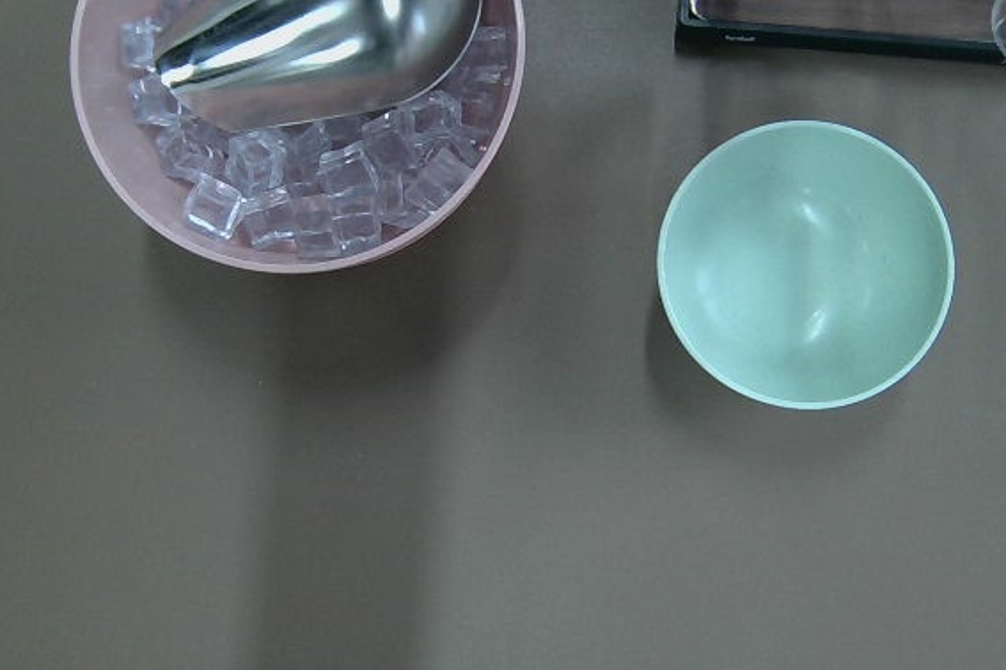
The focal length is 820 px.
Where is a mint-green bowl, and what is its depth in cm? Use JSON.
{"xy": [806, 249], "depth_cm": 42.9}
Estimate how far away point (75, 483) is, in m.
0.439
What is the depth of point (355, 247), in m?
0.389
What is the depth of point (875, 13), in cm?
44.0
